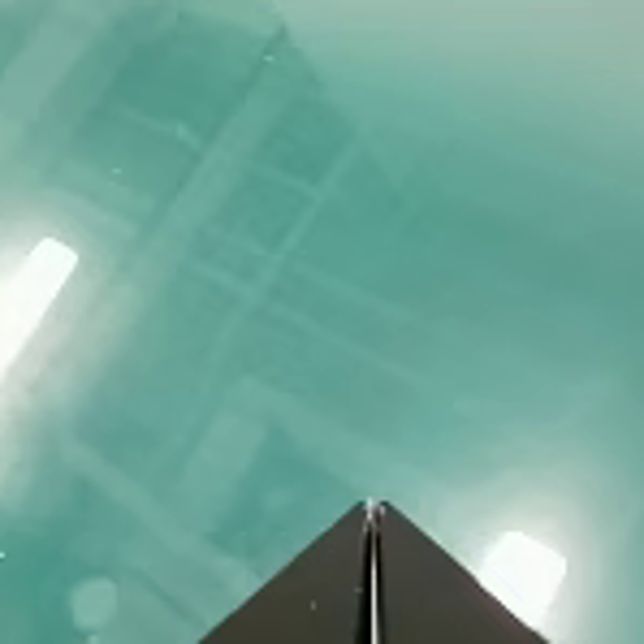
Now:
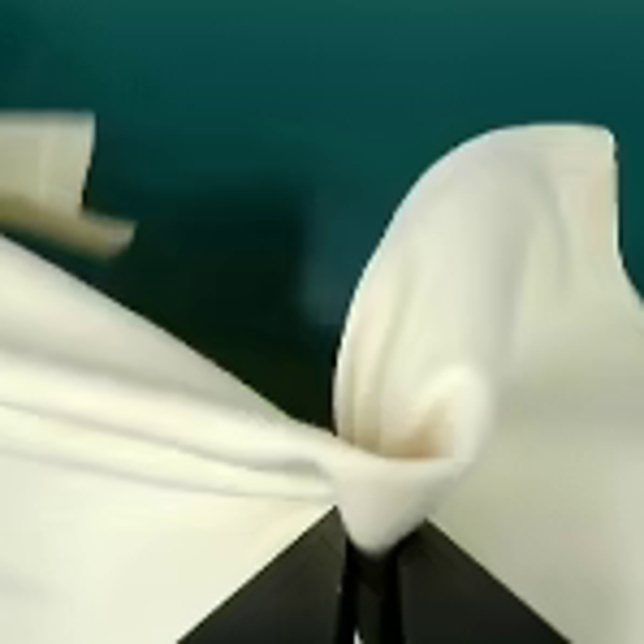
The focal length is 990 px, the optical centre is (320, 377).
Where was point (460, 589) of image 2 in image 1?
on the gripper
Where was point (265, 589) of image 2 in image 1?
on the gripper
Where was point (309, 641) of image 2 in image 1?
on the gripper
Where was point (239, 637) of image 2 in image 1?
on the gripper
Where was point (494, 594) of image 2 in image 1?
on the gripper
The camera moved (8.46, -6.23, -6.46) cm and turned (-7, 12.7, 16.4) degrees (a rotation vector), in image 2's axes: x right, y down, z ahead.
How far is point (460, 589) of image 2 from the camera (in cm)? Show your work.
In image 1: it moves with the camera, so can't triangulate
Depth by eye ≈ 12.8 cm
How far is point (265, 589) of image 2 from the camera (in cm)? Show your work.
In image 1: it moves with the camera, so can't triangulate
Depth by eye ≈ 12.9 cm
